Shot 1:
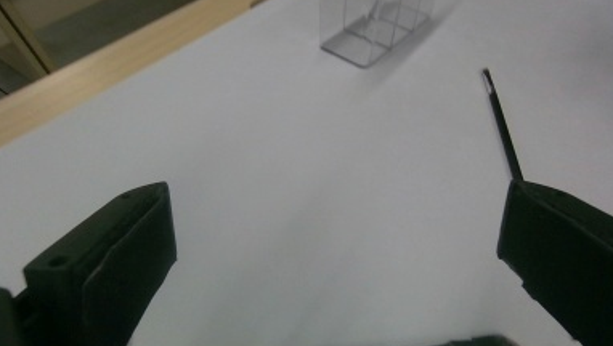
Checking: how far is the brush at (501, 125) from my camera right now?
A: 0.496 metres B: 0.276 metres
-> B
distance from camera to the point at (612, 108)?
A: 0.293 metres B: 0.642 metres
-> A
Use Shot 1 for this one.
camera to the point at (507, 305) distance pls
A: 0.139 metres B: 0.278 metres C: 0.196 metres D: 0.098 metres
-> C
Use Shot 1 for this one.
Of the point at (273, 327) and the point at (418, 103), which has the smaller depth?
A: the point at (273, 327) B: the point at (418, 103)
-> A
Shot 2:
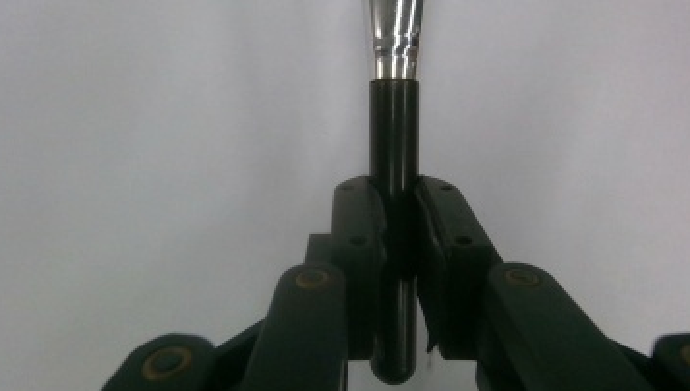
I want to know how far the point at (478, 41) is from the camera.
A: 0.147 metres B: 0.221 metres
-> A
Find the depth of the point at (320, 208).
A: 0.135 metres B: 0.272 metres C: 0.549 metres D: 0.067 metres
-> A
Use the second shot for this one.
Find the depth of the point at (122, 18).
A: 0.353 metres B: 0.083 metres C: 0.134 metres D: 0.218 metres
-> C
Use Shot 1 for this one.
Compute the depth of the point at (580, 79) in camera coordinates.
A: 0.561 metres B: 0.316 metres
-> B
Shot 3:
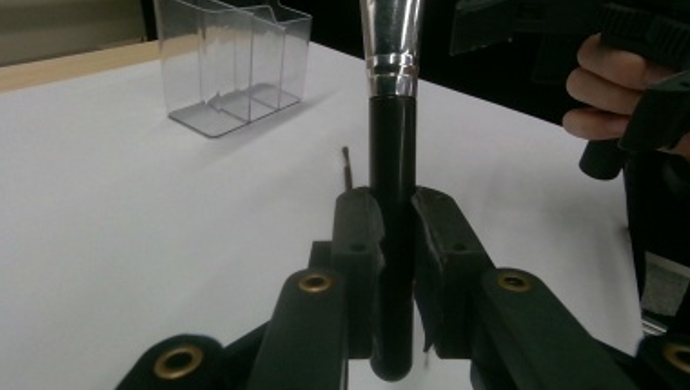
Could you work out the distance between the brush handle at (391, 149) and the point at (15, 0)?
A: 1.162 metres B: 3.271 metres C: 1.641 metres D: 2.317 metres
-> C
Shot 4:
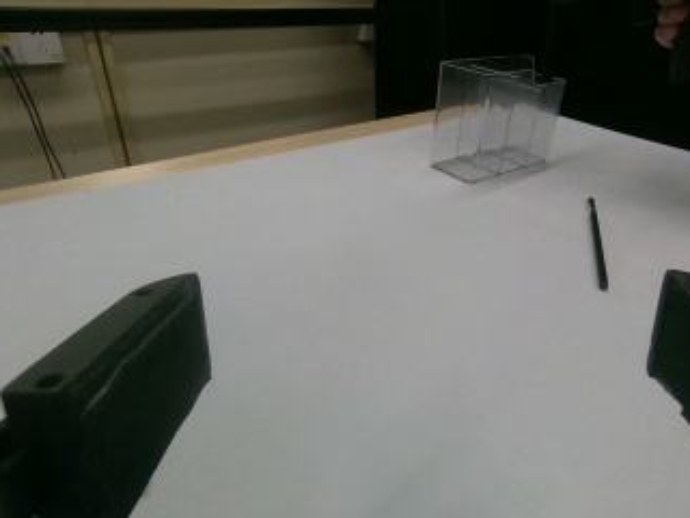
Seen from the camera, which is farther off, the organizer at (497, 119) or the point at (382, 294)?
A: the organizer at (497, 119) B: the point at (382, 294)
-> A
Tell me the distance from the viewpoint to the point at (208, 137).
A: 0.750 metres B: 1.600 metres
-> B
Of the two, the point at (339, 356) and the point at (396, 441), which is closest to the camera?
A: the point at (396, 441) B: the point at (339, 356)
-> A
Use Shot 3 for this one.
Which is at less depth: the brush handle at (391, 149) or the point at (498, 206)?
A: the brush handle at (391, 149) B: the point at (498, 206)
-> A
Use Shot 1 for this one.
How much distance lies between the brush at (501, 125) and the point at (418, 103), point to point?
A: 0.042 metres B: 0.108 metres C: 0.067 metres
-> C
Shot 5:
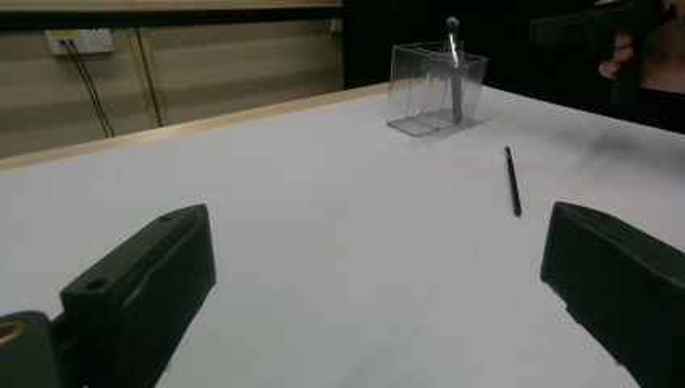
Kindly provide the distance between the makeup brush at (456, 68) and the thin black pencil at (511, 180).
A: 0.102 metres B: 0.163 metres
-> B
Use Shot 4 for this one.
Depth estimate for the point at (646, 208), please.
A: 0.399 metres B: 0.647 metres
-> A
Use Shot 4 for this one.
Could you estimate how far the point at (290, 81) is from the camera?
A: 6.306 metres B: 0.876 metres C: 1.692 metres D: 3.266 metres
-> C
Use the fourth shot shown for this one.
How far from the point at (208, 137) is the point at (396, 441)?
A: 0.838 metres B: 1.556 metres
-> B
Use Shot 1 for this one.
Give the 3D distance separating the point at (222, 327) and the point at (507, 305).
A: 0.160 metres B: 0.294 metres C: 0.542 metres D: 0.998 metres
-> A
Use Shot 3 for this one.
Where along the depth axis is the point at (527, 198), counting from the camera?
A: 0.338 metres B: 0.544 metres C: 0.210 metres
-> A
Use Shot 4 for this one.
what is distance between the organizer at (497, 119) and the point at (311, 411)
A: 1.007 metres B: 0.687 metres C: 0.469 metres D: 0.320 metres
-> D
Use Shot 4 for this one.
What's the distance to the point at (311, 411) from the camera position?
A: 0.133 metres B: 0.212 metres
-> B
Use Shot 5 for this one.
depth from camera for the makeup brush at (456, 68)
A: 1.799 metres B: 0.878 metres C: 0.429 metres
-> C
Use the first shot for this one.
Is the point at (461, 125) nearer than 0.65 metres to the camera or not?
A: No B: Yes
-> B
